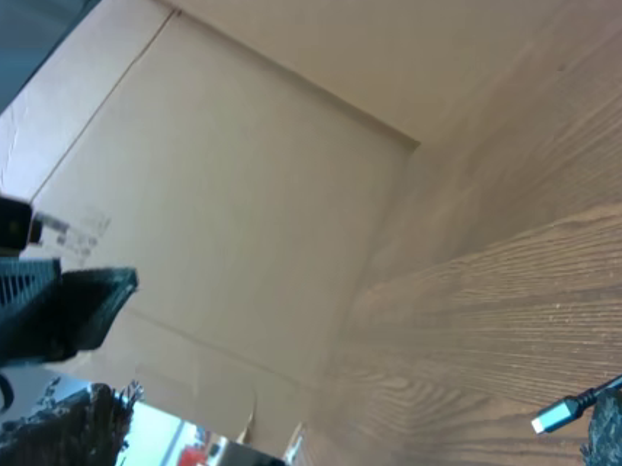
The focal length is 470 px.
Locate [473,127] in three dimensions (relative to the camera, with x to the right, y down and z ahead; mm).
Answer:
(269, -176, 757)

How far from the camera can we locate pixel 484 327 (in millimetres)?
442

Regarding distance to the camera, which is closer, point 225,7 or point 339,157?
point 225,7

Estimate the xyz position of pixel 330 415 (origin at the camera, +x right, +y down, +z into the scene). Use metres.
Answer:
(0.035, 0.317, 0.815)

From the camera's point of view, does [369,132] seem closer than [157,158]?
No

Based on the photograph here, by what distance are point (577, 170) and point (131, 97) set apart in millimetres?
954

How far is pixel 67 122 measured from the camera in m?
1.049

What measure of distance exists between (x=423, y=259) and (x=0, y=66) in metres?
3.387

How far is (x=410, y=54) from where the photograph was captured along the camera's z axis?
2.755 ft

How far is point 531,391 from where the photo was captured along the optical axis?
0.336m

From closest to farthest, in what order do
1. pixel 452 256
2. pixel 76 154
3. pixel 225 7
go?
pixel 452 256 < pixel 225 7 < pixel 76 154

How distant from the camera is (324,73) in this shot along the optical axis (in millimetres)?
1010

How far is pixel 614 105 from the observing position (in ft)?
1.272

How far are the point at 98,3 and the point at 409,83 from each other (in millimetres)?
721

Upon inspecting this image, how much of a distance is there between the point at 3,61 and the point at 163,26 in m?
2.636

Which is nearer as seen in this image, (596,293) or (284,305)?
(596,293)

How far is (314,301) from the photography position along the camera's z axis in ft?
3.438

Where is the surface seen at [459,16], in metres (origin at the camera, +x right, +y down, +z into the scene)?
(0.232, -0.337, 0.712)

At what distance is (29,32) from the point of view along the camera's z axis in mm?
3211

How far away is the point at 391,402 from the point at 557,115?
1.284ft

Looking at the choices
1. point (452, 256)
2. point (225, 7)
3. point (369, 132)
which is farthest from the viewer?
point (369, 132)

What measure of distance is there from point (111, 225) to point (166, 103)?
0.967ft

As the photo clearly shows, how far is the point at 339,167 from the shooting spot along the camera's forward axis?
3.702 feet
